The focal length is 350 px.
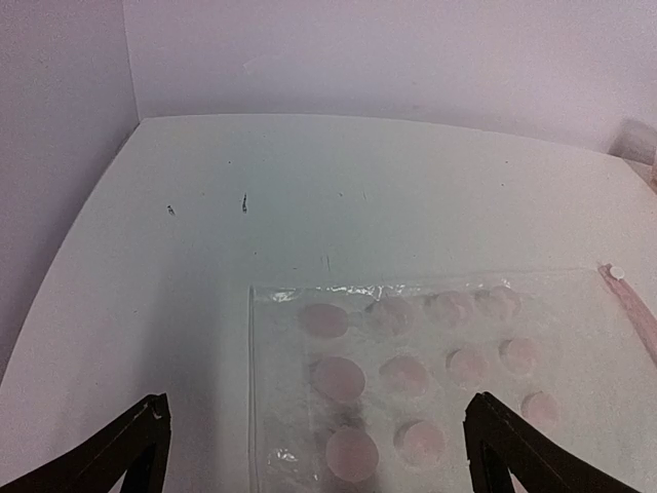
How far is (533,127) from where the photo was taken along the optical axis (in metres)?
0.482

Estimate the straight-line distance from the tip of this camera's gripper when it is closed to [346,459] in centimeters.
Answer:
7.8

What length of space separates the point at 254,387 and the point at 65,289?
0.156 meters

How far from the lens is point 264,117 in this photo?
41.1 cm

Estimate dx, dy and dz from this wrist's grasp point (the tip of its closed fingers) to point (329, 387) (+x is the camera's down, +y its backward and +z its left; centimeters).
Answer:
(2.6, -8.3, -0.6)

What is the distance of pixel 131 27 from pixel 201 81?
0.120 metres

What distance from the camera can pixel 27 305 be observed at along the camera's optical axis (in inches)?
7.62

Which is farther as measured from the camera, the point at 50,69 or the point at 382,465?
the point at 50,69

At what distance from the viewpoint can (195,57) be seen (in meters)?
0.376

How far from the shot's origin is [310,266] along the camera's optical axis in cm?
23.9

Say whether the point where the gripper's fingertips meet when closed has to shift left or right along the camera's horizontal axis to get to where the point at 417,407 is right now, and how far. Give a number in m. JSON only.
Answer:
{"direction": "right", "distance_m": 0.053}

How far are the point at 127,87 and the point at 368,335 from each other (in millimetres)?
403

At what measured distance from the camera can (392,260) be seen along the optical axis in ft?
0.816

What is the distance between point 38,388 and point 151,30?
39.7 centimetres

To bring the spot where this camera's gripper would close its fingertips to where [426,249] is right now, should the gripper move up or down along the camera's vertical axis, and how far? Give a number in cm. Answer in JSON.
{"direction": "up", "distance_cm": 4.6}

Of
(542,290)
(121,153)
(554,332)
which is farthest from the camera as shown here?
(121,153)

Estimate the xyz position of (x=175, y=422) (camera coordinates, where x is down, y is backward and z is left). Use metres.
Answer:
(0.093, -0.152, 0.074)

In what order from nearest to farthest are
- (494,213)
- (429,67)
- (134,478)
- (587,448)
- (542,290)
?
(134,478)
(587,448)
(542,290)
(494,213)
(429,67)

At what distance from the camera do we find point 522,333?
20.6 centimetres

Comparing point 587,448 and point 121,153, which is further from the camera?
point 121,153

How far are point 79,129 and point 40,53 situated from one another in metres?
0.092

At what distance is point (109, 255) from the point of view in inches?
9.07

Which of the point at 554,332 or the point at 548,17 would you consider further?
the point at 548,17

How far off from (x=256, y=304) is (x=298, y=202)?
107 mm

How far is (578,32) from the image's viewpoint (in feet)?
1.190

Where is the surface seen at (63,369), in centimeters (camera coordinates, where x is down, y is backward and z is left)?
(7.7, -16.1, 15.4)

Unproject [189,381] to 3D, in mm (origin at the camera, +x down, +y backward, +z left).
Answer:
(77, -171, 70)
